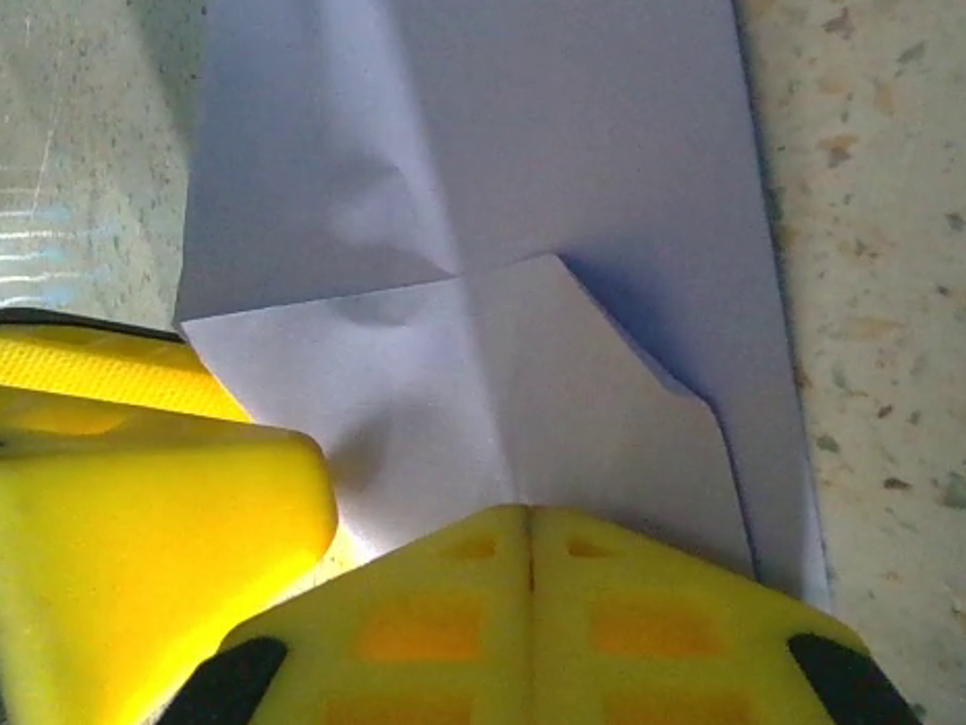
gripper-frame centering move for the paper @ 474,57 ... left by 0.8 centimetres, up by 4.8 centimetres
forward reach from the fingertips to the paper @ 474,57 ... 3.6 centimetres
